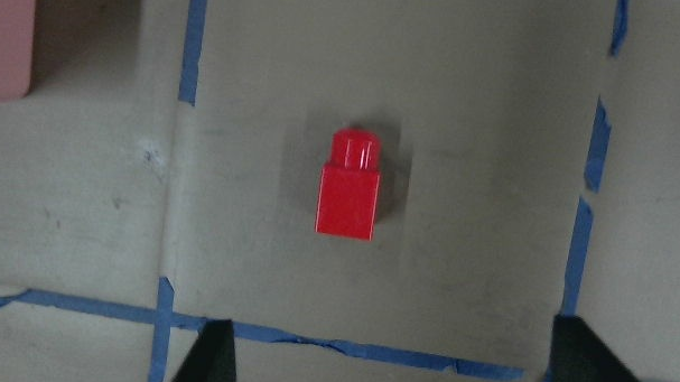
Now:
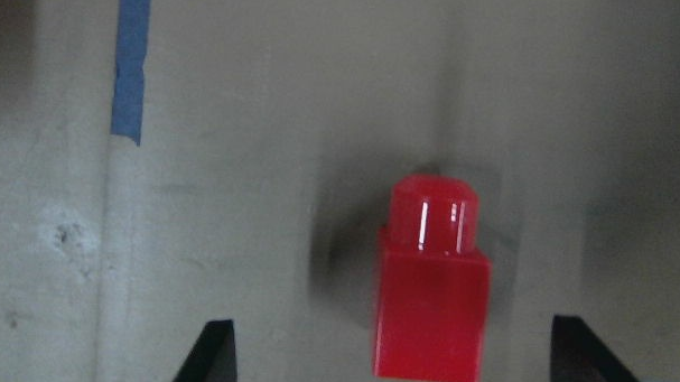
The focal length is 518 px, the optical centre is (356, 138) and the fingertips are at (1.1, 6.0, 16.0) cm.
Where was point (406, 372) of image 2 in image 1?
[333, 230]
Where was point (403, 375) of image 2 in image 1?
[331, 232]
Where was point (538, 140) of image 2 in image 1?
[422, 113]
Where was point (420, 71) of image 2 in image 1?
[354, 70]
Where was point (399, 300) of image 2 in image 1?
[330, 192]
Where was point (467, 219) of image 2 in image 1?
[371, 152]
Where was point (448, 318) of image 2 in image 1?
[356, 203]
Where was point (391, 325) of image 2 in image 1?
[325, 205]
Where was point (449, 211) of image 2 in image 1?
[361, 147]
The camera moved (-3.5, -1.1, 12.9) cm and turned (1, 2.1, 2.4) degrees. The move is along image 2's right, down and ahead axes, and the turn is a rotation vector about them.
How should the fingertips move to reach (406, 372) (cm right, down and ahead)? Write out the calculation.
Same point in image 1: (333, 230)
Lens distortion: small
With the camera's turn undone = (333, 230) rotated by (-1, -2.1, -2.4) degrees = (318, 241)
Disparity in y = 241 - 372 = -131 px
Pixels from centre = 241 - 138 = 103 px
Depth = (focal length * move down - pixels from centre * move ahead) / disparity = (518 * (-1.1) - 103 * 12.9) / (-131) = (-569.8 - 1328.7) / (-131) = -1898.5 / (-131) = 14.5 cm
Right of the camera = (x - centre x) * depth / focal length = (406 - 356) * 14.5 / 518 = 1.4 cm
Down from the camera = (y - centre y) * depth / focal length = (372 - 138) * 14.5 / 518 = 6.6 cm
Offset = (right, down, depth) - fingertips = (1.4, 6.6, 14.5) - (1.1, 6.0, 16.0) = (0.3, 0.6, -1.5) cm
Between the fingers? yes
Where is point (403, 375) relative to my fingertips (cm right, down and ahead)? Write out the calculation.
Same point in image 1: (331, 232)
Lens distortion: small
With the camera's turn undone = (331, 232) rotated by (-1, -2.1, -2.4) degrees = (316, 243)
Disparity in y = 243 - 375 = -132 px
Pixels from centre = 243 - 138 = 105 px
Depth = (focal length * move down - pixels from centre * move ahead) / disparity = (518 * (-1.1) - 105 * 12.9) / (-132) = (-569.8 - 1354.5) / (-132) = -1924.3 / (-132) = 14.6 cm
Right of the camera = (x - centre x) * depth / focal length = (403 - 356) * 14.6 / 518 = 1.3 cm
Down from the camera = (y - centre y) * depth / focal length = (375 - 138) * 14.6 / 518 = 6.7 cm
Offset = (right, down, depth) - fingertips = (1.3, 6.7, 14.6) - (1.1, 6.0, 16.0) = (0.2, 0.7, -1.4) cm
Between the fingers? yes
